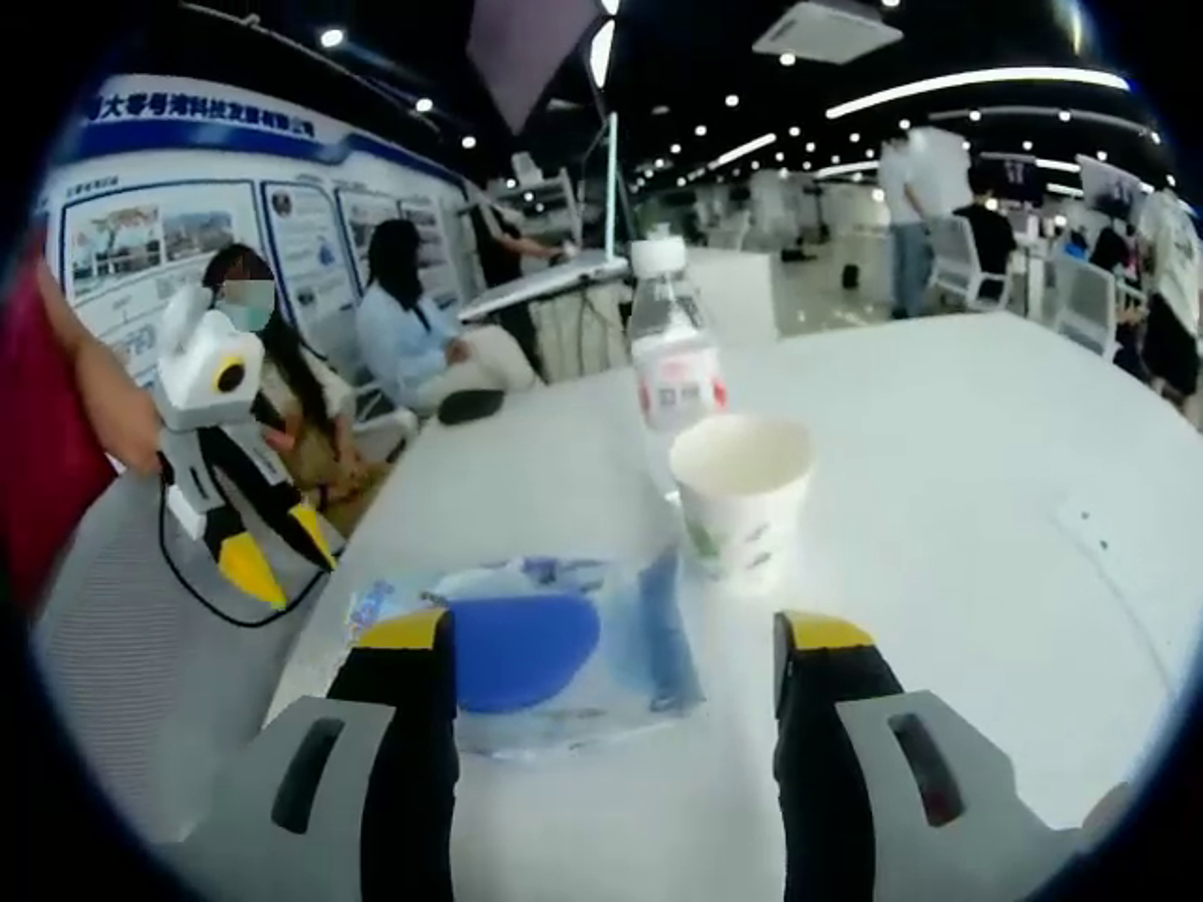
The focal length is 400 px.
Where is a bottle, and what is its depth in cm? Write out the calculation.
Location: (673, 348)
Endpoints: (636, 372), (719, 359)
Span in pixels = sqrt((719 - 636)^2 + (372 - 359)^2) = 84 px
Actual span: about 5.1 cm
Depth = focal length * actual span / span in pixels = 400 * 5.1 / 84 = 24.3 cm
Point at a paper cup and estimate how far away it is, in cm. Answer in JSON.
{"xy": [741, 468], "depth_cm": 17.6}
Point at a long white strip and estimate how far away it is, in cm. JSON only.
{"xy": [765, 139], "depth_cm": 370.1}
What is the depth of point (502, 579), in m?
0.24
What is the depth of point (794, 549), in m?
0.22
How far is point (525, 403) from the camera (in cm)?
52.7
